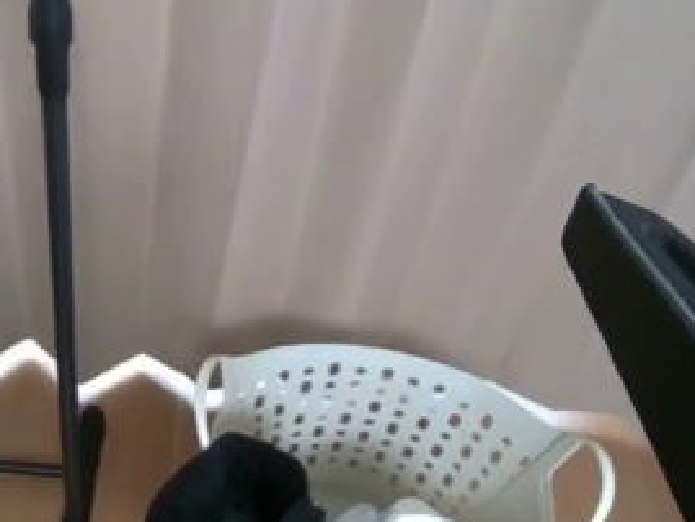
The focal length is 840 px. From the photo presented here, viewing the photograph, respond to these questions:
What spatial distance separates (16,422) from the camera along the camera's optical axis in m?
1.289

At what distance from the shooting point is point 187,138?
1071 mm

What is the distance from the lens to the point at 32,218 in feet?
3.775

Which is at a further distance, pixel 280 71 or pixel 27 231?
pixel 27 231

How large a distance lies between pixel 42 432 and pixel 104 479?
133mm

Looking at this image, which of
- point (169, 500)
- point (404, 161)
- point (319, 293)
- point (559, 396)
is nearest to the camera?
point (169, 500)

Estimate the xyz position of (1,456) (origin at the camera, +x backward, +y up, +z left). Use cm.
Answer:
(-123.8, -30.3, 53.4)

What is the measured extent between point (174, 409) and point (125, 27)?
68.4 centimetres

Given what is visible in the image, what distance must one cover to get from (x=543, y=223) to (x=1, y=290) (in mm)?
797

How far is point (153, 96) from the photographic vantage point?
1.037 m

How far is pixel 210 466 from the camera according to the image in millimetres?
884

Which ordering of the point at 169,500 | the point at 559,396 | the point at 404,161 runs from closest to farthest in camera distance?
the point at 169,500 < the point at 404,161 < the point at 559,396

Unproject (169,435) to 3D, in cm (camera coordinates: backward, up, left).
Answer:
(-134.5, -28.3, 29.0)

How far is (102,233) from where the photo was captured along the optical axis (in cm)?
114.6

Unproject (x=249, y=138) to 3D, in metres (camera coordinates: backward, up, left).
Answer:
(-1.032, 0.151, 0.123)

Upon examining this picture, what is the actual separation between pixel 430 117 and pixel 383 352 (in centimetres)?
30.6

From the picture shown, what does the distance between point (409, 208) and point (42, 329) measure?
62.8cm

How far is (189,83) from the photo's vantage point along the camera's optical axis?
1015 mm

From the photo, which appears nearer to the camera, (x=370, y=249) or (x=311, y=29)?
(x=311, y=29)

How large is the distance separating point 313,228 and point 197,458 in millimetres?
410

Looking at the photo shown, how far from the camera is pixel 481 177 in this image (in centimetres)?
112.4

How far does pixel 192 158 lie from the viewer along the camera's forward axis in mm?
1088

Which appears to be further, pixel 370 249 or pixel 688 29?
pixel 370 249
